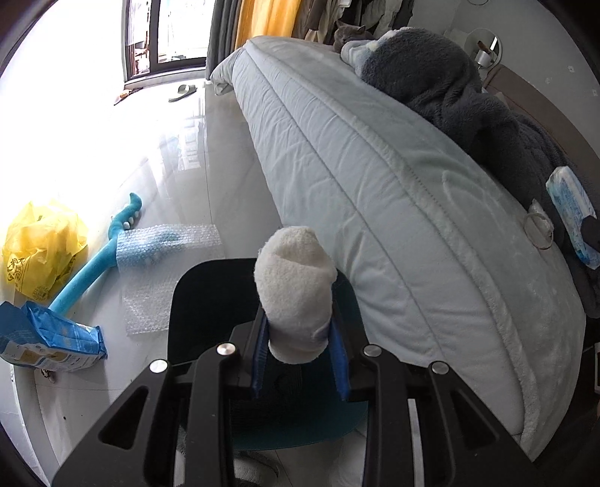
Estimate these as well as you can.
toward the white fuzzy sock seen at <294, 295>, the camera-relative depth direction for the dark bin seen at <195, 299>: closer
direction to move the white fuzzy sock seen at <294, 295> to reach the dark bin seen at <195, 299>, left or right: left
